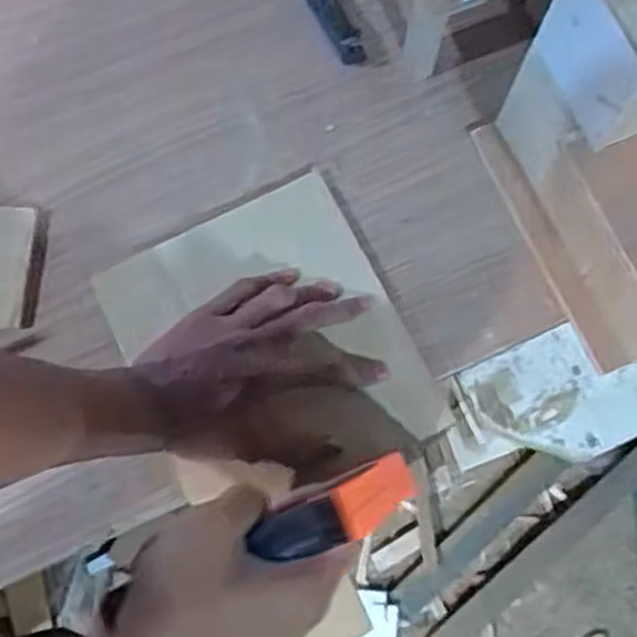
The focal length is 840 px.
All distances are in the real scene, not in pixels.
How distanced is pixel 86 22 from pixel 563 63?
368 millimetres

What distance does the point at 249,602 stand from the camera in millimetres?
337

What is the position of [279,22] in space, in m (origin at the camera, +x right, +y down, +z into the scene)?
(-0.030, -0.226, 0.628)

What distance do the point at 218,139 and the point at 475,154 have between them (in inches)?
7.51

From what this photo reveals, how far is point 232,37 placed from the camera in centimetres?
63.3

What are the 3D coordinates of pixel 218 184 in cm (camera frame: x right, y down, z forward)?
(-7.3, -9.8, 60.8)

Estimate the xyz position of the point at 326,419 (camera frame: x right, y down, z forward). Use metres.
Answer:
(0.005, 0.065, 0.543)

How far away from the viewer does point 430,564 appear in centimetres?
123.6

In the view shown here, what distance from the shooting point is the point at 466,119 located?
617 mm

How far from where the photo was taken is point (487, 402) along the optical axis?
57.1 centimetres

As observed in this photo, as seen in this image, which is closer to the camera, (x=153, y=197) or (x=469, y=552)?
(x=153, y=197)

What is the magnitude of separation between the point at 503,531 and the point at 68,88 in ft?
3.002

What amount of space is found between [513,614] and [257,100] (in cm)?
91.4

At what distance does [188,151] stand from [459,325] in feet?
0.770

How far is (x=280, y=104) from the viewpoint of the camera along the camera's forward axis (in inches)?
24.34

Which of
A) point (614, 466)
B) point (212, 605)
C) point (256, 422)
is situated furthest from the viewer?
point (614, 466)

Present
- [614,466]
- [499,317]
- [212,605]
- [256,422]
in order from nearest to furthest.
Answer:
[212,605] < [256,422] < [499,317] < [614,466]

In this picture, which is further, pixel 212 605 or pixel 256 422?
pixel 256 422

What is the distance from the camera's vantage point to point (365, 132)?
0.612 m

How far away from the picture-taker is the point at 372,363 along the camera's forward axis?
56.6 centimetres

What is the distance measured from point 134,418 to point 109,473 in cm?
8.9

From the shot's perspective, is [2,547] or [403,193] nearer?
[2,547]

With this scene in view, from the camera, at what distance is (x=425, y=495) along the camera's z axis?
1.241m
